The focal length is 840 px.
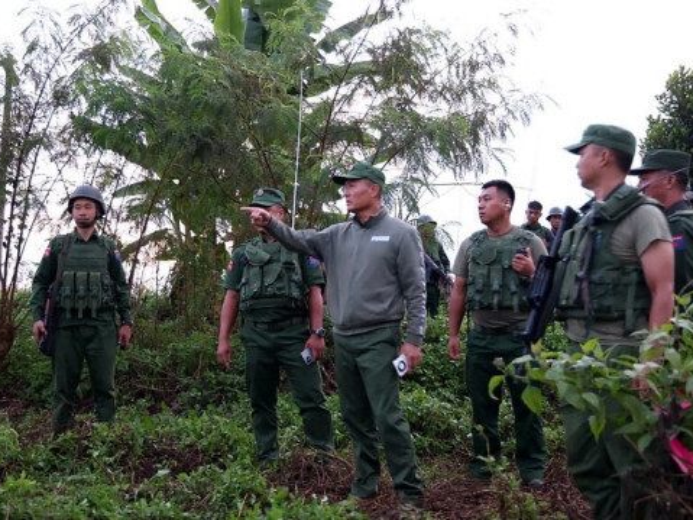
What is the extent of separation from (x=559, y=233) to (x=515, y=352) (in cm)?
187

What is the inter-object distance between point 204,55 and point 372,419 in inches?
227

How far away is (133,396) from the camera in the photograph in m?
8.70

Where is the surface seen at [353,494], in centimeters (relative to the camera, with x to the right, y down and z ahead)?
(4, 146, 527)

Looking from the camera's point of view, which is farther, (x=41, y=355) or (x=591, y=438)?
(x=41, y=355)

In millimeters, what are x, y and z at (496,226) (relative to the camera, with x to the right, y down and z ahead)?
(1057, -234, 5952)

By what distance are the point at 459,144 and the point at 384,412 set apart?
4.82 m

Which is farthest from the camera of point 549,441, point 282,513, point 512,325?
point 549,441

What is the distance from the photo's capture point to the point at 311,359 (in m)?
6.00

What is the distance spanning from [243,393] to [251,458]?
249cm

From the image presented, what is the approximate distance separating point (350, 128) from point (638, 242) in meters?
5.77

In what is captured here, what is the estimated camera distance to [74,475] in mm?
5524

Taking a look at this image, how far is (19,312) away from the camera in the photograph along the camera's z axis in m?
9.23

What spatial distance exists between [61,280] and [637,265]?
180 inches

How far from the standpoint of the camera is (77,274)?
660 centimetres

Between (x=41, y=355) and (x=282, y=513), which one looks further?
(x=41, y=355)

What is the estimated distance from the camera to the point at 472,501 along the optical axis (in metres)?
5.34

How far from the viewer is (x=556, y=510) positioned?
4728 millimetres

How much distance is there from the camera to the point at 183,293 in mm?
10185

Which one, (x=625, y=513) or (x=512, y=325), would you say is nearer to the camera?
(x=625, y=513)

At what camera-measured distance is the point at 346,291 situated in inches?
203

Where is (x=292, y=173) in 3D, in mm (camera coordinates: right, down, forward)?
(-590, -956, 9269)

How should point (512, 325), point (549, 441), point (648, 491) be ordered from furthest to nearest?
point (549, 441) → point (512, 325) → point (648, 491)
